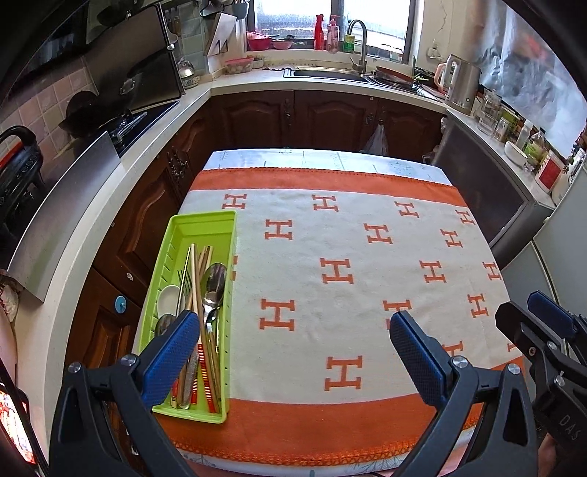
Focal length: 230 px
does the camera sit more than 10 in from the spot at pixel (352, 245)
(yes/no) yes
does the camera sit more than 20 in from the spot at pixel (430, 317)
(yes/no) no
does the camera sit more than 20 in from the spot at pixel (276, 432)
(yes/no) no
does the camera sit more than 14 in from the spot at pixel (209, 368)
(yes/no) no
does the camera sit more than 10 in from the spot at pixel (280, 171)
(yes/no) yes
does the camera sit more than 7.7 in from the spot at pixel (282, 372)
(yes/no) yes
